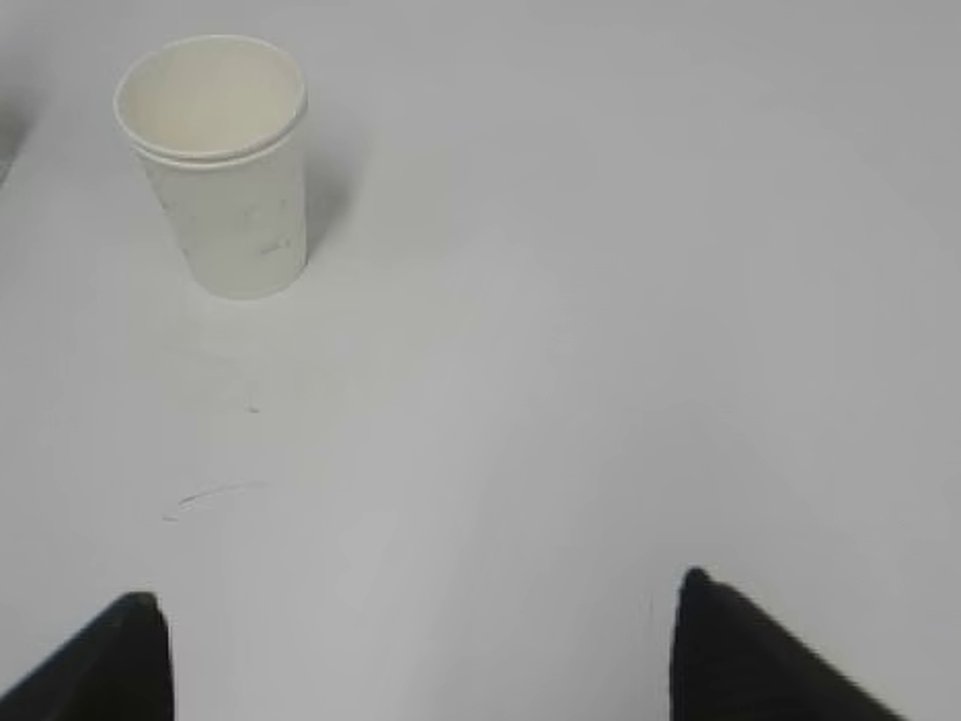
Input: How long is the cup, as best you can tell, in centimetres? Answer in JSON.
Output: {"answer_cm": 10.3}
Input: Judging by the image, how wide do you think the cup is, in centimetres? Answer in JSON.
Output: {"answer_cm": 6.2}
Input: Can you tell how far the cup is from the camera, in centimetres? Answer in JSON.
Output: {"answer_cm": 36.5}
